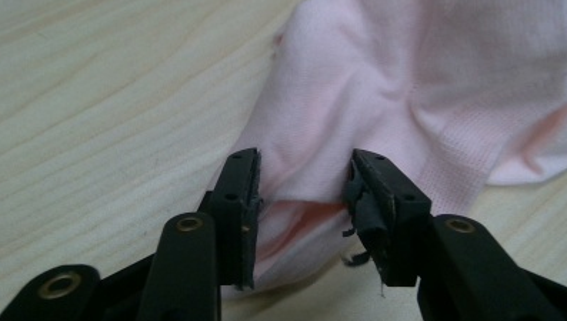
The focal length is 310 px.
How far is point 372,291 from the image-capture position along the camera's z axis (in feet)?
0.36

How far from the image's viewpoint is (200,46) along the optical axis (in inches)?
5.40

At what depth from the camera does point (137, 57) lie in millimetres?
134

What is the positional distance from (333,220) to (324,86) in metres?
0.05

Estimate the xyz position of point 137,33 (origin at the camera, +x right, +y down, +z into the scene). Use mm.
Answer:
(-66, -57, 138)

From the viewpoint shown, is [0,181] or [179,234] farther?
[0,181]

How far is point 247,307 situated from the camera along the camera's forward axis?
10.6 cm

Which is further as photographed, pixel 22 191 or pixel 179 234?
pixel 22 191

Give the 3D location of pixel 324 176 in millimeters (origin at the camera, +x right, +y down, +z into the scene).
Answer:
(13, 5, 95)

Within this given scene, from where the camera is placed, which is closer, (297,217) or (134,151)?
(297,217)

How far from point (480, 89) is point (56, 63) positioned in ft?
0.55

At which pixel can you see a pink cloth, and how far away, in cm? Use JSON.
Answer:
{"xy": [417, 96], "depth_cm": 11.3}

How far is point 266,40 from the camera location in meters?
0.14

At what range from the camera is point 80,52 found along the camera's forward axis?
134 mm

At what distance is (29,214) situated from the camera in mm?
112

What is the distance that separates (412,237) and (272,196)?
1.58 inches

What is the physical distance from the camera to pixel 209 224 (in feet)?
0.22

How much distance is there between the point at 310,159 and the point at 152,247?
66 mm
